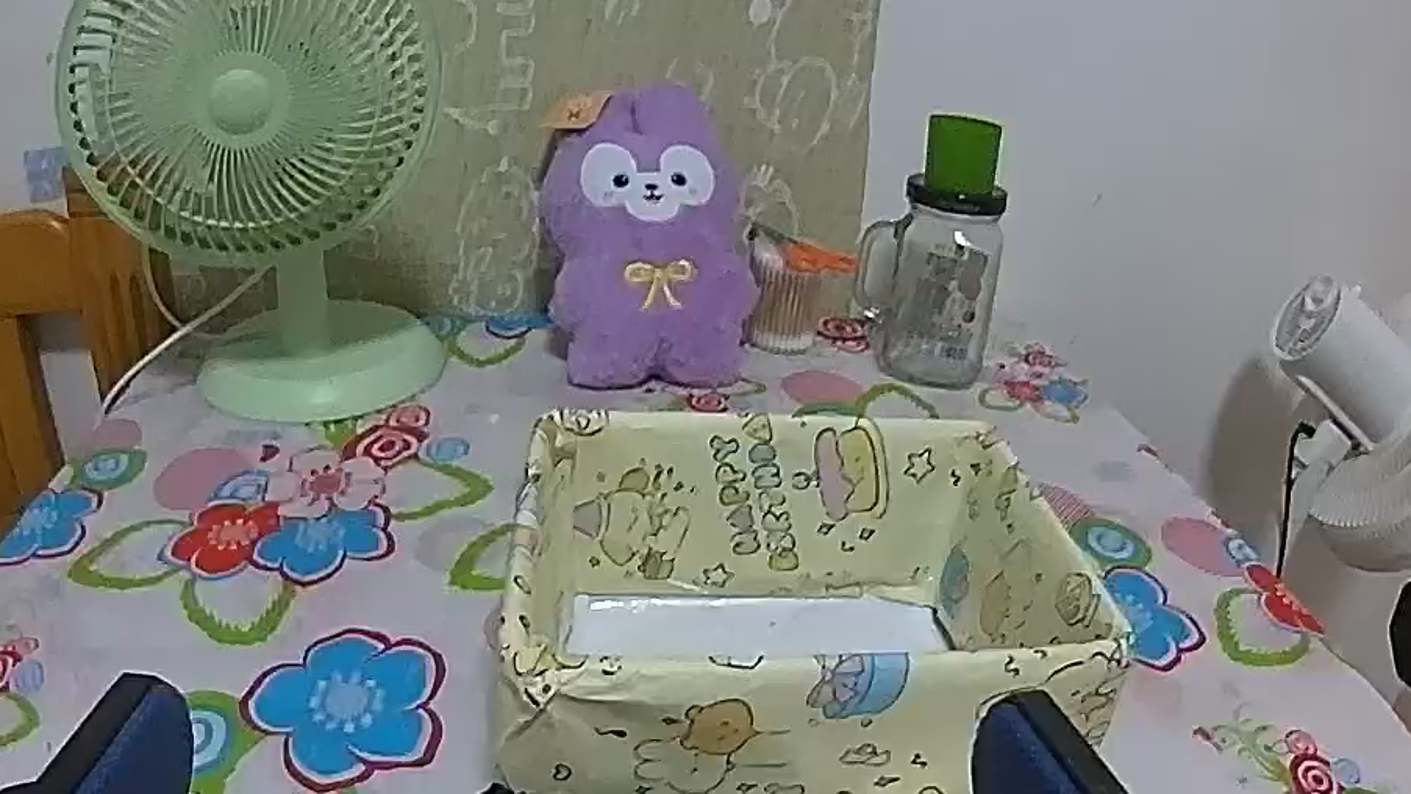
<question>If crop_x is updated from the green lid's center x to the purple plush's center x, does the crop move toward the left or right?</question>
<answer>left</answer>
<question>In the camera image, which way should you move to go from the green lid toward the purple plush, right or left?</question>
<answer>left</answer>
